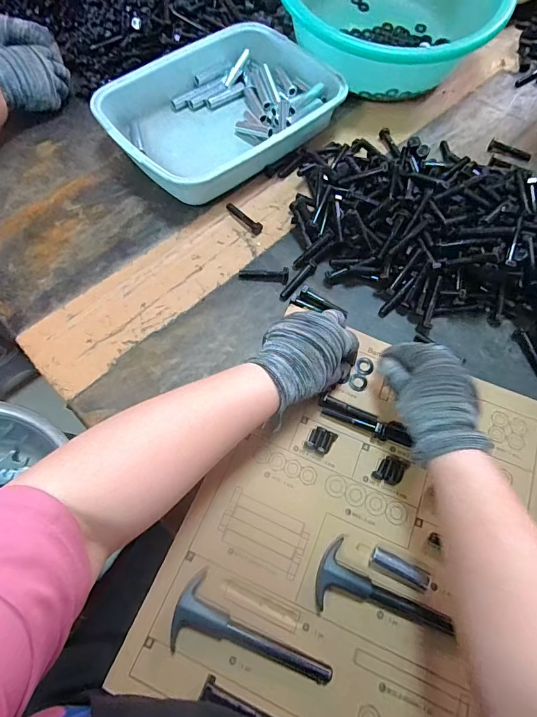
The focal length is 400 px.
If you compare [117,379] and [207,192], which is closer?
[117,379]

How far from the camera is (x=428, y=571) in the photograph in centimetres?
34.6

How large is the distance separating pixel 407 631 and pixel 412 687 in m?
0.04

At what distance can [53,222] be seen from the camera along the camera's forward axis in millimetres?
534

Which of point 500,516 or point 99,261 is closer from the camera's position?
point 500,516

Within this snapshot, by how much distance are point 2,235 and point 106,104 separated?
0.23 metres

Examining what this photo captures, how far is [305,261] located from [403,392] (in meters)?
0.22

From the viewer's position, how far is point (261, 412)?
1.063ft

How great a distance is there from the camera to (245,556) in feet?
1.15

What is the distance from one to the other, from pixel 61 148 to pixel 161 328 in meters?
0.36

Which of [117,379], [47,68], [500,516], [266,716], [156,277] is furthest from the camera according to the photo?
[47,68]

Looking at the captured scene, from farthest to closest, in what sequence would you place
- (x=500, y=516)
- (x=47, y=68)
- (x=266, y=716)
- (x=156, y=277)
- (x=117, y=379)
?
(x=47, y=68) → (x=156, y=277) → (x=117, y=379) → (x=266, y=716) → (x=500, y=516)

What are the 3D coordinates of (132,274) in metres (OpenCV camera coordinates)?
(-0.170, -0.105, 0.496)

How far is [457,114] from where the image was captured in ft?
2.08

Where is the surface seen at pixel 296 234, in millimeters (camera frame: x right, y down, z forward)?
(37, -163, 524)

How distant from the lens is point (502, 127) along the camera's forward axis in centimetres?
61.8

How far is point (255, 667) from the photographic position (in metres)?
0.32

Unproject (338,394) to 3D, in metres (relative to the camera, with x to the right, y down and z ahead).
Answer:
(0.073, 0.037, 0.414)

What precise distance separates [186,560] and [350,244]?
15.04 inches

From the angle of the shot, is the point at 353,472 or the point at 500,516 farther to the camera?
the point at 353,472

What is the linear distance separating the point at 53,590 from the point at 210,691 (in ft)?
0.56

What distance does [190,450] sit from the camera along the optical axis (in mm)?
286

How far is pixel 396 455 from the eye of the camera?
389 millimetres
